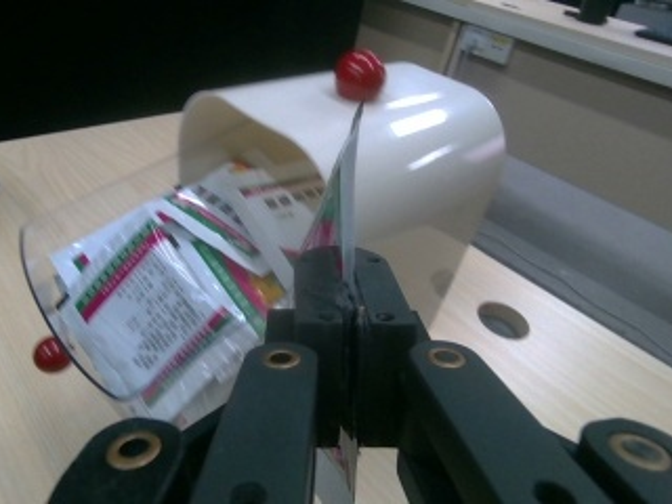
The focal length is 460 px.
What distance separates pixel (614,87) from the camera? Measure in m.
Approx. 1.368 m
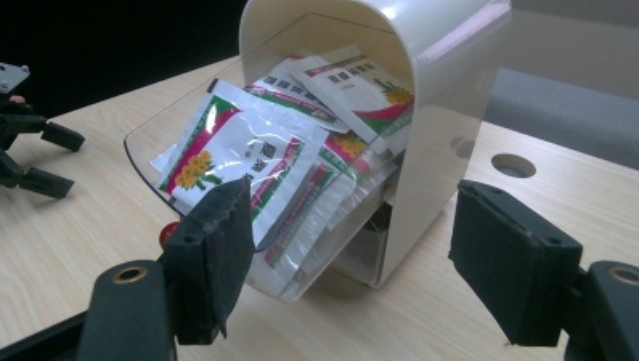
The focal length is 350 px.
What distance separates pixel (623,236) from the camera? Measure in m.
Approx. 0.327 m
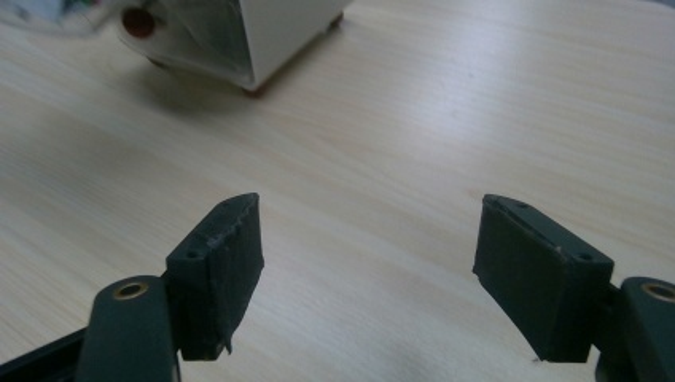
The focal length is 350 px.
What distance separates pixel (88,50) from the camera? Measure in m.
Approx. 0.286 m
